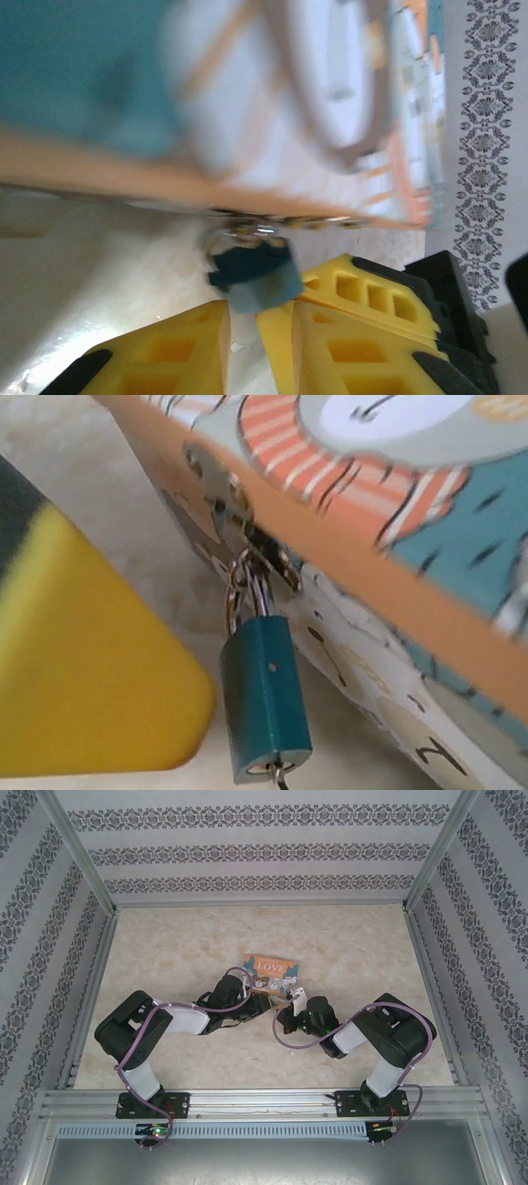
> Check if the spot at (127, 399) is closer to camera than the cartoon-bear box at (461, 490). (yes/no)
no
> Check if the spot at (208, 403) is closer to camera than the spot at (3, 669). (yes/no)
no
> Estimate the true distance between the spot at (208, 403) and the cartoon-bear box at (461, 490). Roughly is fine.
Roughly 48 mm in a straight line.
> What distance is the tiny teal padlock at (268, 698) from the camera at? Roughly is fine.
That's 88 mm.
